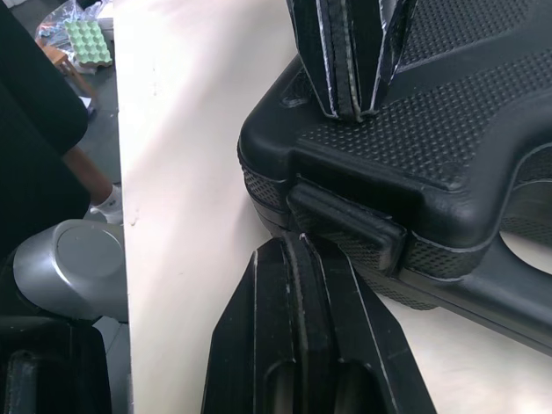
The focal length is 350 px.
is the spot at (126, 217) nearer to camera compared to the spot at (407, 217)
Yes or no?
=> no
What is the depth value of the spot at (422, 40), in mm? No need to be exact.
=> 91
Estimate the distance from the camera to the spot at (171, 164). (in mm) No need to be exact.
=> 149
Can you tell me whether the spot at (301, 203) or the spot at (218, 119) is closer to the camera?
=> spot at (301, 203)
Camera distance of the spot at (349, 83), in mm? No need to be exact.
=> 76
